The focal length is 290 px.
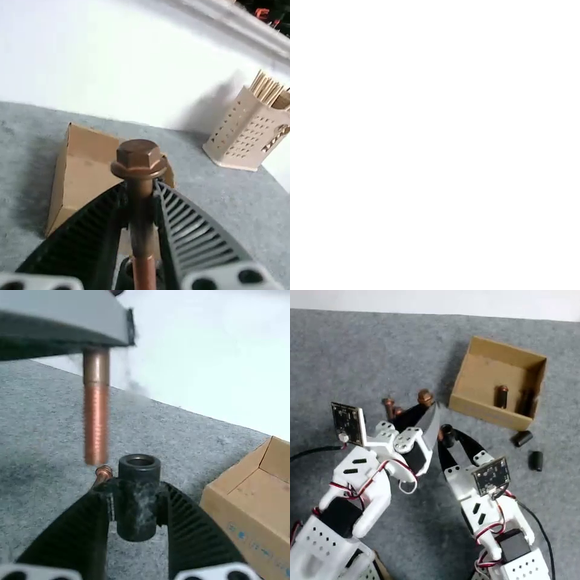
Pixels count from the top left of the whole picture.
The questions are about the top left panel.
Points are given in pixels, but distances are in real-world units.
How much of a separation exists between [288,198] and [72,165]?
1.628 feet

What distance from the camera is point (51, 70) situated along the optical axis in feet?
1.50

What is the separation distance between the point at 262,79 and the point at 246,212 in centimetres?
26.0

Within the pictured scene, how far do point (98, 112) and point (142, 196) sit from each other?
17.65 inches

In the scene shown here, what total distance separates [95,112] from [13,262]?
1.043 ft

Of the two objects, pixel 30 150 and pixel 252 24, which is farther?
pixel 252 24

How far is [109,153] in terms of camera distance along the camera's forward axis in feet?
1.44

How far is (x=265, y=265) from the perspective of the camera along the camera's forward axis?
0.44m

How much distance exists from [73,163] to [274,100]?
0.43m

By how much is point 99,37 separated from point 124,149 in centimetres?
38.9

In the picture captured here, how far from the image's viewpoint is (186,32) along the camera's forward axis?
0.51 m

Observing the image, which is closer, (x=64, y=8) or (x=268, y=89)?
(x=64, y=8)

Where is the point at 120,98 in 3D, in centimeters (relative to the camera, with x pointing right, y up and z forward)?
(-4.6, 8.6, 54.7)

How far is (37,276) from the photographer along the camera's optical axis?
0.260 ft

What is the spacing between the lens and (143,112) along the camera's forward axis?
1.938 feet

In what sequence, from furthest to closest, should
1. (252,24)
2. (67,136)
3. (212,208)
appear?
(252,24) > (212,208) > (67,136)

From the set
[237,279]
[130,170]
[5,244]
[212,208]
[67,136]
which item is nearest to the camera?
[237,279]

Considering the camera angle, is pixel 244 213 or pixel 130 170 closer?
pixel 130 170

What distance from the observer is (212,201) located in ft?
1.66

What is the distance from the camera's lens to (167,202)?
109 mm

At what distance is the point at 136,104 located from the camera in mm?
571

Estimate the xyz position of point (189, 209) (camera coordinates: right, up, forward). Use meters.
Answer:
(0.016, -0.023, 0.106)

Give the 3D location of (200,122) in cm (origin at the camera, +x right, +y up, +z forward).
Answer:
(13.1, 5.3, 68.3)
